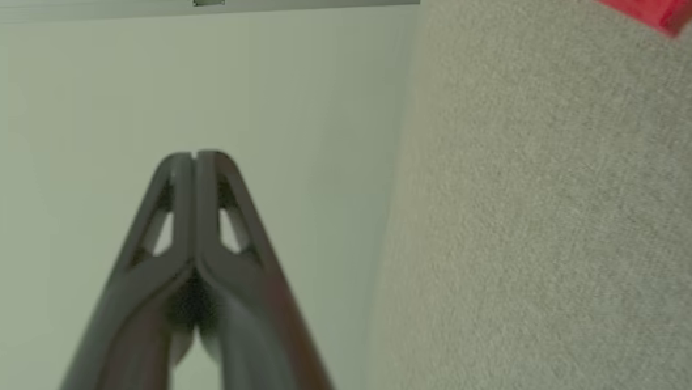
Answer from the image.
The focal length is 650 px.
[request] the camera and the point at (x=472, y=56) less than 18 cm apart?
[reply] no
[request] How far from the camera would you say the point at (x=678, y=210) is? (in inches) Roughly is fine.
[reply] Maybe 7 in.
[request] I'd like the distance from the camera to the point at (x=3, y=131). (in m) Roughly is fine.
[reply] It's about 0.39 m away.
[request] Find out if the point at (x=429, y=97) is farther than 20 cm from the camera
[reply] yes
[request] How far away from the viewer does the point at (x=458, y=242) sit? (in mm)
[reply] It's roughly 296 mm from the lens.
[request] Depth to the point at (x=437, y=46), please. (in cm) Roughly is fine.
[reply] 30 cm from the camera.
